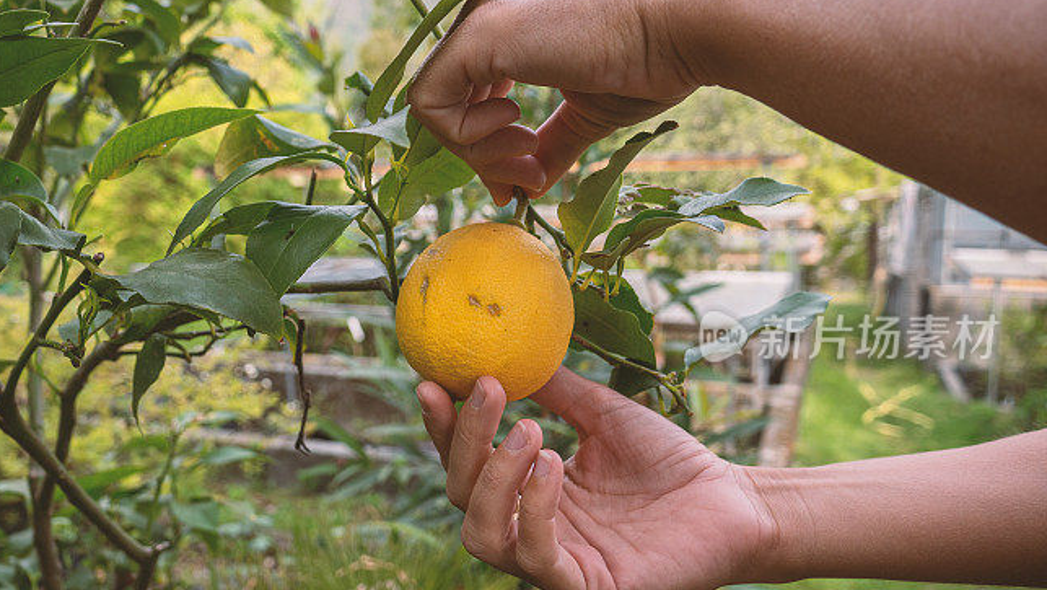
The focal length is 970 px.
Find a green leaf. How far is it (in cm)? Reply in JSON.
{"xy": [210, 287], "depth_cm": 38.1}
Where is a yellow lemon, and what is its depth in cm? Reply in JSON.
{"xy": [486, 310], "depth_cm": 41.3}
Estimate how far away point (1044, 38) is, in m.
0.36
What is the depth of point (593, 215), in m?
0.42
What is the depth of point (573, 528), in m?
0.52
